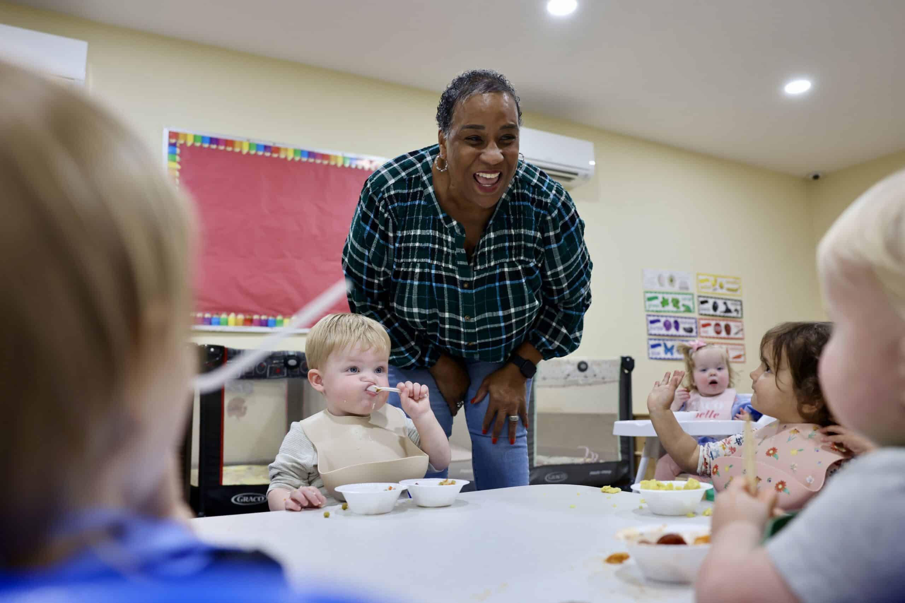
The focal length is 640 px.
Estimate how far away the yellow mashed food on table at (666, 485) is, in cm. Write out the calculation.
Opposite edges: (640, 485), (700, 483)
Real size ≈ 9.7 cm
Size in the image = sqrt((700 - 640)^2 + (485 - 483)^2) = 60 px
Distance from the camera = focal length * real size / size in the image = 640 * 9.7 / 60 = 103.5 cm
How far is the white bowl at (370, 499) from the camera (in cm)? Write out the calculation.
Opposite edges: (334, 489), (405, 489)
Real size ≈ 11.5 cm
Size in the image = 405 - 334 = 71 px
Distance from the camera = focal length * real size / size in the image = 640 * 11.5 / 71 = 103.7 cm
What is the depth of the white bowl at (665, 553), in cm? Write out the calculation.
Opposite edges: (619, 536), (709, 536)
Real size ≈ 9.0 cm
Size in the image = 709 - 619 = 90 px
Distance from the camera = focal length * real size / size in the image = 640 * 9.0 / 90 = 64.0 cm
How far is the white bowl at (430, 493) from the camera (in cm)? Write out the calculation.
Opposite edges: (400, 483), (469, 483)
Real size ≈ 11.7 cm
Size in the image = 469 - 400 = 69 px
Distance from the camera = focal length * real size / size in the image = 640 * 11.7 / 69 = 108.5 cm
